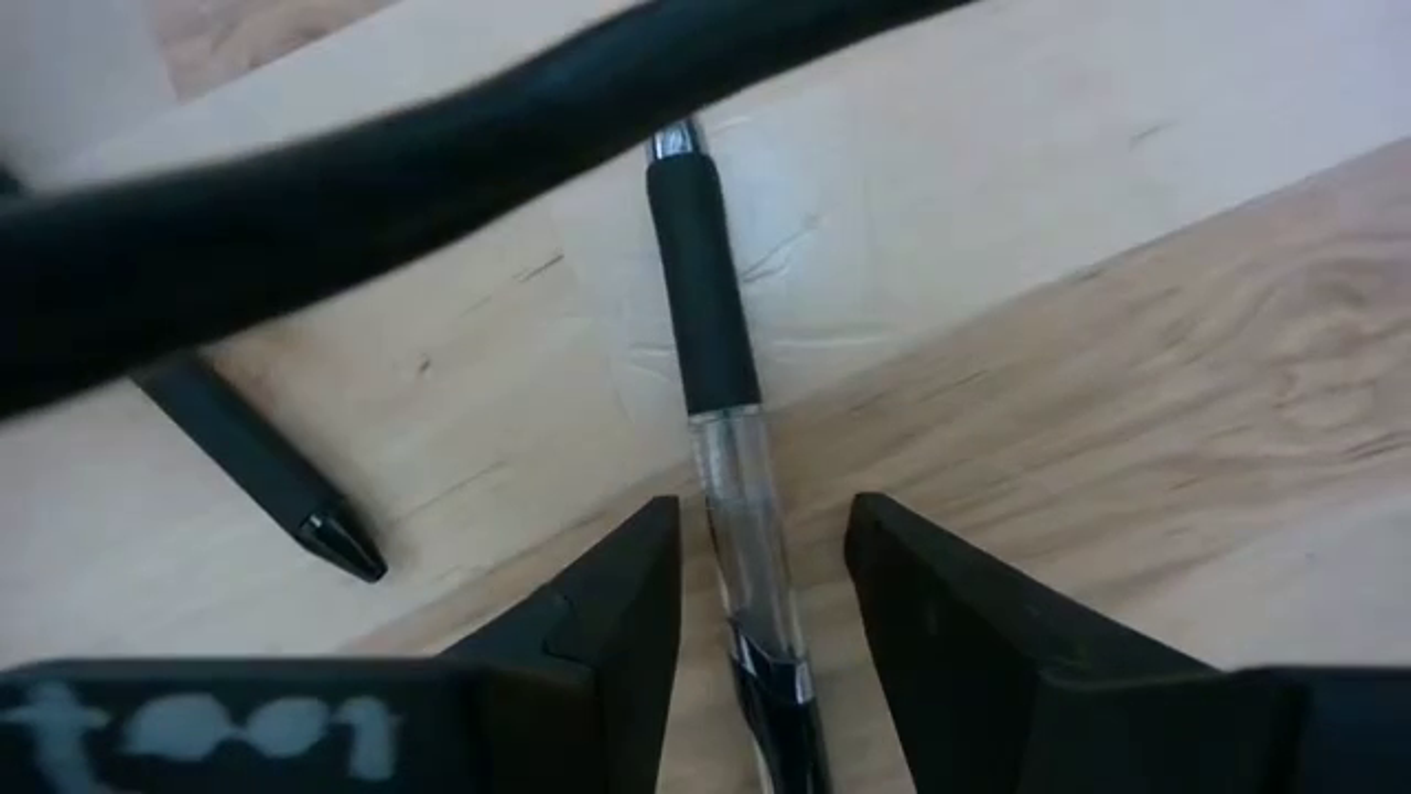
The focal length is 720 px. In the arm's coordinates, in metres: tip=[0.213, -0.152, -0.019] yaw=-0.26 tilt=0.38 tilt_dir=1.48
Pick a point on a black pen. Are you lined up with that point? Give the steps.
Black pen: at (713, 351)
Where the gripper would land: (776, 528)
Error right in the image ≈ -0.009 m
Error up in the image ≈ 0.027 m
Image right, in the arm's axes = (cos(yaw), sin(yaw)) = (cos(-0.26), sin(-0.26)) = (0.966, -0.257)
Image up, in the arm's axes = (-sin(yaw), cos(yaw)) = (0.257, 0.966)
Move = error right * image right + error up * image up = -0.009 * (0.966, -0.257) + 0.027 * (0.257, 0.966) = (-0.002, 0.028) m
Target = tip + move = (0.213, -0.152) + (-0.002, 0.028) = (0.211, -0.124) m
Distance to move = sqrt((-0.002)^2 + 0.028^2) = 0.028 m
Lined up (within 0.02 m)? 0.028 >= 0.02, so no
